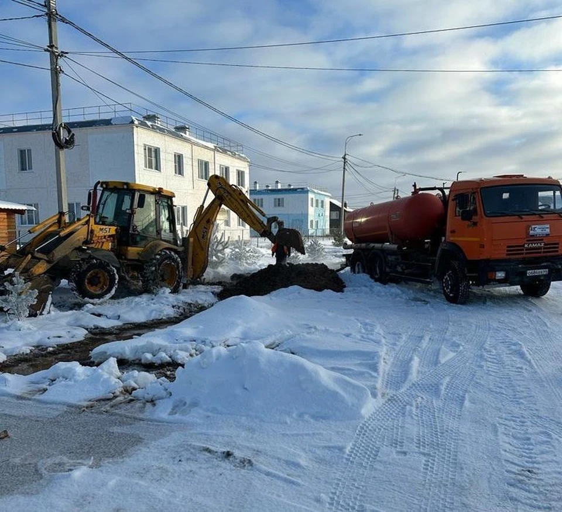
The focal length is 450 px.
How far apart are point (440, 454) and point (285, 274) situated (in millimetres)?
9030

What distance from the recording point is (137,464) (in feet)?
11.3

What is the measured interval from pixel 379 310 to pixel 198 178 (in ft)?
74.0

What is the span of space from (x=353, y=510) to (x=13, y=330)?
6841 millimetres

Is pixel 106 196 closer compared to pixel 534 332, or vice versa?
pixel 534 332

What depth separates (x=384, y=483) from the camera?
3162 millimetres

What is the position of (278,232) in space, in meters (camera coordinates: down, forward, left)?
(-0.67, 12.66, 0.07)

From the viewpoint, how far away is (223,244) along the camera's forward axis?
17.8m

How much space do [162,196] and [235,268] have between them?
20.8 ft

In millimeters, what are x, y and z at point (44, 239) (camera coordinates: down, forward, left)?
(-361, 9625, 5029)

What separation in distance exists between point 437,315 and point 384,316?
3.50 feet

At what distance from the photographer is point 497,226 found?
924 centimetres

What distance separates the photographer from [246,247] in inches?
806

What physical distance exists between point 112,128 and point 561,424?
24.2 meters

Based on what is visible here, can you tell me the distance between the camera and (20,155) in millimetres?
25578

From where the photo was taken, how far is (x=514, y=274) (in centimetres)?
934

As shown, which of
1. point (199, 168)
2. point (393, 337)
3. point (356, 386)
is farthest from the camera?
point (199, 168)

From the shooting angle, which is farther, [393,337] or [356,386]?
[393,337]

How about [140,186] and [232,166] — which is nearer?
[140,186]

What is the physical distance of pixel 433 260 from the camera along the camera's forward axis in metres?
11.5

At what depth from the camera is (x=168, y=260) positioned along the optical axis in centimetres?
1128

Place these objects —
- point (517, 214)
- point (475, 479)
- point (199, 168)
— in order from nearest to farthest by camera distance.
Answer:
1. point (475, 479)
2. point (517, 214)
3. point (199, 168)

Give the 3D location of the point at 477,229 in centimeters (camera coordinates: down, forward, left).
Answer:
(-56, 947, -412)
